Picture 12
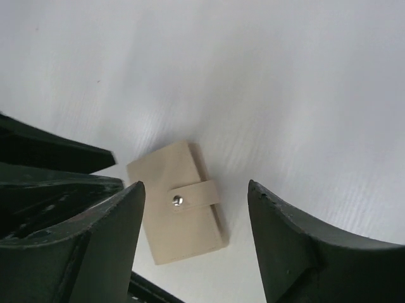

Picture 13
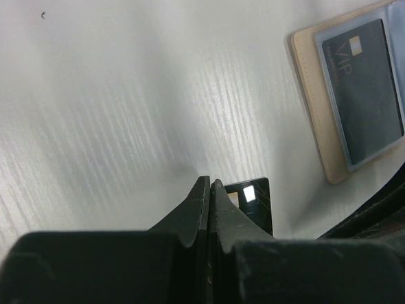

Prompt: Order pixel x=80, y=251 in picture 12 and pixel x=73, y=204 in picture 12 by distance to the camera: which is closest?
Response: Pixel x=80, y=251 in picture 12

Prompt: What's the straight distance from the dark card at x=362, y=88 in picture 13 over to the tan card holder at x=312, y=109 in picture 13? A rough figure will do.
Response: 4 cm

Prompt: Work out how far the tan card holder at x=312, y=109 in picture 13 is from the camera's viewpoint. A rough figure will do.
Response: 17 cm

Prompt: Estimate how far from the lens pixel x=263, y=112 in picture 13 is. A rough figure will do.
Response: 17 cm

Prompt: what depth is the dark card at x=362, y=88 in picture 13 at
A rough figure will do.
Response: 17 cm

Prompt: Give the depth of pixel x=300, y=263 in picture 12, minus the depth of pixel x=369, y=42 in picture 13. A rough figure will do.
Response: -10 cm

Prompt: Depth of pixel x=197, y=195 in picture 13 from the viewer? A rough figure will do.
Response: 11 cm

